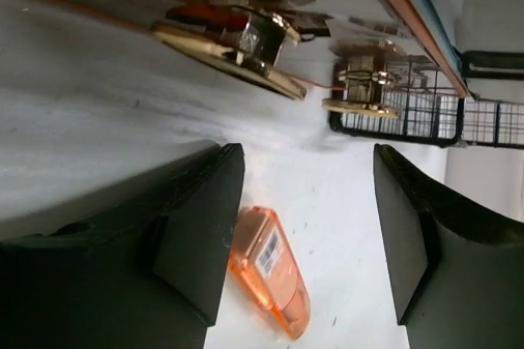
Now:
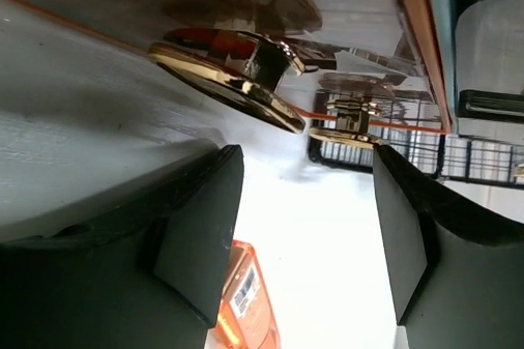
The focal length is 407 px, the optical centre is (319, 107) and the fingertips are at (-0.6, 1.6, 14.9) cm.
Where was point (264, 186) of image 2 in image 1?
[285, 158]
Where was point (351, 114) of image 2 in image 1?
[363, 84]
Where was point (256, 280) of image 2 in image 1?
[279, 243]
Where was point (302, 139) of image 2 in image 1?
[321, 110]
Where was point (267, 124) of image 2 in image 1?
[282, 97]
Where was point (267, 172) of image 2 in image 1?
[288, 143]
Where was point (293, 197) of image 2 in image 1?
[316, 166]
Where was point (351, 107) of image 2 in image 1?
[361, 77]
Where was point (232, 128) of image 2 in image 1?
[248, 102]
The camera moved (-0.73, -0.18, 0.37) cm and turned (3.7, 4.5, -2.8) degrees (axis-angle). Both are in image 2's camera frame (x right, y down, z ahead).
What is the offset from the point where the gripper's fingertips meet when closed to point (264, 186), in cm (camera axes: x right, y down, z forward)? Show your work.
In image 1: (285, 158)
Lens distortion: small
With the camera's turn undone = (285, 158) rotated by (-3.7, -4.5, 2.8) degrees = (249, 183)
Shift in x = 249 - 264 = -15 px
Pixels from centre = 249 - 319 = -70 px
Depth = (focal length * move right - pixels from centre * move ahead) / shift = (407 * (-0.73) - (-70) * 0.37) / (-15) = (-297.11 - (-25.9)) / (-15) = -271.21 / (-15) = 18.1 cm
Right of the camera = (x - centre x) * depth / focal length = (264 - 319) * 18.1 / 407 = -2.4 cm
Down from the camera = (y - centre y) * depth / focal length = (186 - 107) * 18.1 / 407 = 3.5 cm
From the fingertips = (right, down, depth) - fingertips = (-2.4, 3.5, 18.1) - (-0.6, 1.6, 14.9) = (-1.8, 1.9, 3.2) cm
Between the fingers? no
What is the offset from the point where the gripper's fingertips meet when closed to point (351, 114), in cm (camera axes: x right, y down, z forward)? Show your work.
In image 1: (363, 84)
Lens distortion: small
With the camera's turn undone = (363, 84) rotated by (-3.7, -4.5, 2.8) degrees = (331, 112)
Shift in x = 331 - 351 = -20 px
Pixels from centre = 331 - 319 = 12 px
Depth = (focal length * move right - pixels from centre * move ahead) / shift = (407 * (-0.73) - 12 * 0.37) / (-20) = (-297.11 - 4.44) / (-20) = -301.55 / (-20) = 15.1 cm
Right of the camera = (x - centre x) * depth / focal length = (351 - 319) * 15.1 / 407 = 1.2 cm
Down from the camera = (y - centre y) * depth / focal length = (114 - 107) * 15.1 / 407 = 0.3 cm
From the fingertips = (right, down, depth) - fingertips = (1.2, 0.3, 15.1) - (-0.6, 1.6, 14.9) = (1.8, -1.3, 0.2) cm
Between the fingers? maybe
